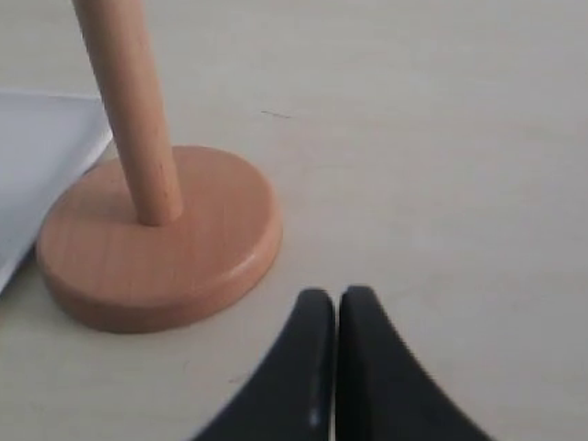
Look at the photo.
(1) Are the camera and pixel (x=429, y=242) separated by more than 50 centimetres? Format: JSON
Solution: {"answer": false}
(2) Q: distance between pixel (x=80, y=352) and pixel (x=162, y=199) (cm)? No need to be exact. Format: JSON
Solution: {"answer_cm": 8}
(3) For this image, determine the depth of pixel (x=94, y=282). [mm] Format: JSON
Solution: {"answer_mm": 338}
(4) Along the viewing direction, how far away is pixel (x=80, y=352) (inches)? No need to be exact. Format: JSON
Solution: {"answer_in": 13}
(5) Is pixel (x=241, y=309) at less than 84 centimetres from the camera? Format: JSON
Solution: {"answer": true}
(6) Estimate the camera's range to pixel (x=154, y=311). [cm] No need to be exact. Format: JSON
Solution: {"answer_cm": 33}
